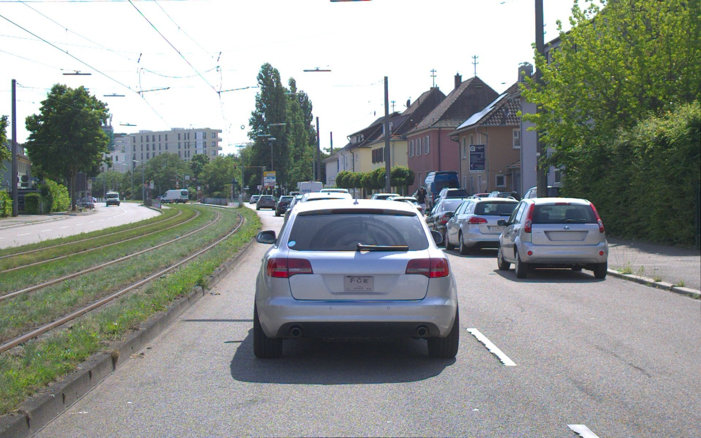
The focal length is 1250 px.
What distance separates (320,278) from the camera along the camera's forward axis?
399 inches

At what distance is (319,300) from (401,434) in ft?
7.65

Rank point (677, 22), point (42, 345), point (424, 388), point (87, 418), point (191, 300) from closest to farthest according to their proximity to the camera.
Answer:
point (87, 418) → point (424, 388) → point (42, 345) → point (191, 300) → point (677, 22)

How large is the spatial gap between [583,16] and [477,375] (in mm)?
31693

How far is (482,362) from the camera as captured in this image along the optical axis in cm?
1148

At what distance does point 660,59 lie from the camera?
3842 cm

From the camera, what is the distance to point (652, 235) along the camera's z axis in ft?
120

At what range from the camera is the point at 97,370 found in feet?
31.9

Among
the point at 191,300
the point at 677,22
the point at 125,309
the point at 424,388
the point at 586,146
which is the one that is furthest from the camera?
the point at 586,146

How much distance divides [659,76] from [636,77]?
3983mm

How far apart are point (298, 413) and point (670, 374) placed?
374 centimetres

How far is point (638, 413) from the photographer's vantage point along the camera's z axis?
897 cm

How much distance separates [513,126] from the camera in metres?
80.0

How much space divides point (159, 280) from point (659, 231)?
19.7 meters

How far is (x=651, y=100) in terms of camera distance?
39.0 metres

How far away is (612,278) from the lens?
893 inches

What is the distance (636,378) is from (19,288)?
34.7ft

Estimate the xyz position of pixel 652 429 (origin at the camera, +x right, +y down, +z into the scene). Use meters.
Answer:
(2.01, 1.41, 8.27)

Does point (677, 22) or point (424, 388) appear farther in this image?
point (677, 22)

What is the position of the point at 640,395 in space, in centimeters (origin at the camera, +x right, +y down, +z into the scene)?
(228, 139, 972)

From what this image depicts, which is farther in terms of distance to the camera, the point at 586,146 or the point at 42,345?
the point at 586,146

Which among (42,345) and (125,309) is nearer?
(42,345)

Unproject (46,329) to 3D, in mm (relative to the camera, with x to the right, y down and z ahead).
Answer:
(-3123, 1189, 12973)
